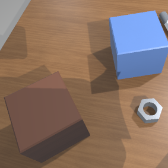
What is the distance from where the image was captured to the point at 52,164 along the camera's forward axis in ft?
0.497

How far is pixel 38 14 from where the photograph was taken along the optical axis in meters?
0.229

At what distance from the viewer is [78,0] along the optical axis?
0.231 m

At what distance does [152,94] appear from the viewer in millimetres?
163

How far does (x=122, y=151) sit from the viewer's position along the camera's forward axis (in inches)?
5.81

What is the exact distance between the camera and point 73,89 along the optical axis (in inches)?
6.96

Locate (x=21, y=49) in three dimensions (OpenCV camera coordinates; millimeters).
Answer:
(-63, -36, 208)

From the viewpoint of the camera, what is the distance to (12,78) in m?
0.192

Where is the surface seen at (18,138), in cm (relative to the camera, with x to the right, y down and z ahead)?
(-3.8, 3.1, 12.3)

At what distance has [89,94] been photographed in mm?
172

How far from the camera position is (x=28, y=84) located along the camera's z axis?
187 mm
